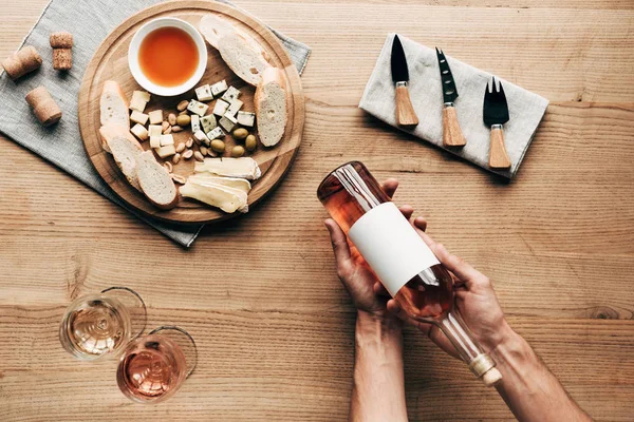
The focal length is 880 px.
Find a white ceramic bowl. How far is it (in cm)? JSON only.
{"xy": [137, 66], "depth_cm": 115.9}
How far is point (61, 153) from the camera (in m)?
1.19
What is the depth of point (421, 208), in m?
1.21
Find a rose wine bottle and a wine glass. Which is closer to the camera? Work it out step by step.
Rose wine bottle: at (399, 259), depth: about 100.3 cm
Wine glass: at (103, 323), depth: about 117.3 cm
Comparison: 100.3 < 117.3
Closer: rose wine bottle
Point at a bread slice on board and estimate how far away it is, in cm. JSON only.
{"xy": [271, 107], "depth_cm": 116.1}
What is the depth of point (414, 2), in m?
1.21
